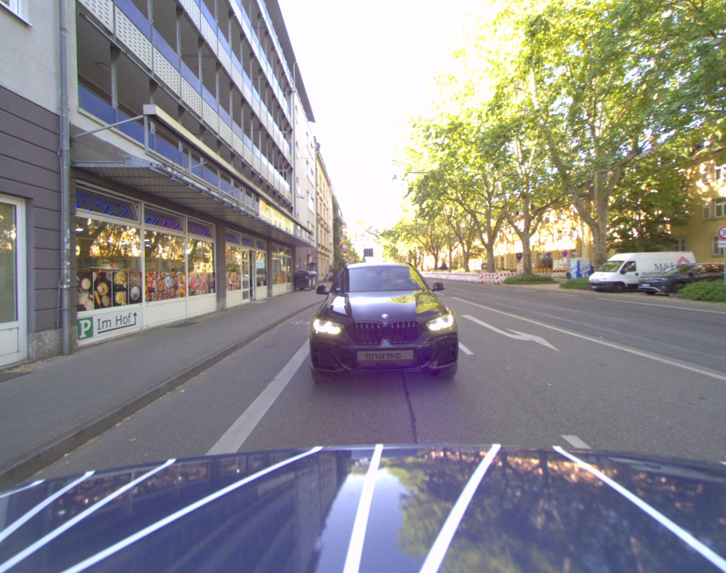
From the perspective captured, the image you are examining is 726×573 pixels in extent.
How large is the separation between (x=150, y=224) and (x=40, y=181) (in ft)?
14.5

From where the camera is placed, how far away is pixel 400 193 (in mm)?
74802

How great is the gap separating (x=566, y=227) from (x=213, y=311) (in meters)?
47.8

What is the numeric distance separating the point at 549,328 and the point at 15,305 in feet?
35.1

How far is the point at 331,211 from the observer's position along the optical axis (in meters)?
53.4

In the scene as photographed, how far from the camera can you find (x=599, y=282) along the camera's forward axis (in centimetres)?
2012

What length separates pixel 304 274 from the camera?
24.5 m

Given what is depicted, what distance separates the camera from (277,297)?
65.4 feet

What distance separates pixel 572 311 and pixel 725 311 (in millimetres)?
5767

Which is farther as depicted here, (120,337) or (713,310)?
(713,310)

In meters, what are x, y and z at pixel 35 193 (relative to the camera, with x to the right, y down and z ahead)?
(-4.94, -1.41, 5.45)

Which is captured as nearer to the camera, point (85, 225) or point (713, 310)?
point (85, 225)

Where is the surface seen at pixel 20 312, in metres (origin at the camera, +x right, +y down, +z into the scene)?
(-5.01, 0.36, 5.38)

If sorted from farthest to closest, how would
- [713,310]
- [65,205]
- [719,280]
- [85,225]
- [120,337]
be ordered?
[719,280] > [713,310] > [120,337] > [85,225] > [65,205]

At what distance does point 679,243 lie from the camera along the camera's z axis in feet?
95.8

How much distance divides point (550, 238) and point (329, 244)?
32.6 m

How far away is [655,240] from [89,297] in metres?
37.5

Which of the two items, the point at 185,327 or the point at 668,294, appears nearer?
the point at 185,327

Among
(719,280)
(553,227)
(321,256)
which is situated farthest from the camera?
(553,227)

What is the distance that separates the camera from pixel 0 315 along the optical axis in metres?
5.20

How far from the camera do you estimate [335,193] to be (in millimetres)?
57280

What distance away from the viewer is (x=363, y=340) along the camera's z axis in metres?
4.33

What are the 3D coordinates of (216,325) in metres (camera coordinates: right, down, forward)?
(-4.14, 1.09, 10.16)
